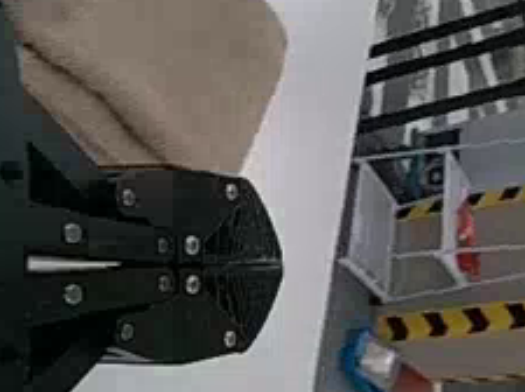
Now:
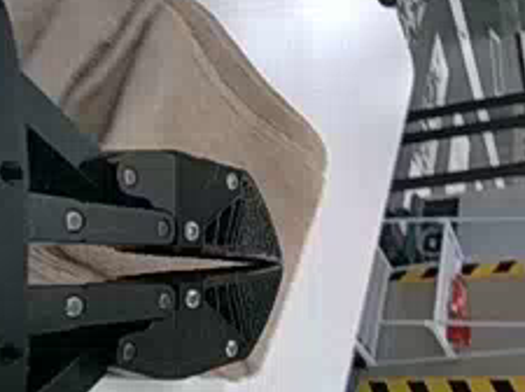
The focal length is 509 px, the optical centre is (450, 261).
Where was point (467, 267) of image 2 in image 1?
[473, 196]
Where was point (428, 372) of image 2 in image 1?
[442, 302]
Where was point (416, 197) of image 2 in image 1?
[416, 131]
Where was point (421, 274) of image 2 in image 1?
[427, 208]
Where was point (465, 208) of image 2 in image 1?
[466, 137]
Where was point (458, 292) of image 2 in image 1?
[466, 222]
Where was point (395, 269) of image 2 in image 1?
[401, 206]
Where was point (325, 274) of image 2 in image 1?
[296, 163]
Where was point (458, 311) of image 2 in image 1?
[467, 240]
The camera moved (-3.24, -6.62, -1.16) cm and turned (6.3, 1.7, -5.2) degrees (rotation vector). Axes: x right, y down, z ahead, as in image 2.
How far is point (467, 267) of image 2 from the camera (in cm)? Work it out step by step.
Match in image 1: (473, 196)
Lens distortion: small
Without the rotation = (473, 196) rotated by (-6.3, -1.7, 5.2) degrees = (461, 254)
Parallax in y = 254 - 267 = -13 px
Pixels from centre = 254 - 261 = -7 px
Depth = (focal length * move down - pixels from centre * move ahead) / parallax = (509 * (-6.62) - (-7) * (-1.16)) / (-13) = (-3369.58 - 8.12) / (-13) = -3377.7 / (-13) = 259.8 cm
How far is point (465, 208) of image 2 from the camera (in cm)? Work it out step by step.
Match in image 1: (466, 137)
Lens distortion: small
Without the rotation = (466, 137) rotated by (-6.3, -1.7, 5.2) degrees = (459, 196)
Parallax in y = 196 - 208 = -12 px
Pixels from centre = 196 - 261 = -65 px
Depth = (focal length * move down - pixels from centre * move ahead) / parallax = (509 * (-6.62) - (-65) * (-1.16)) / (-12) = (-3369.58 - 75.4) / (-12) = -3444.98 / (-12) = 287.1 cm
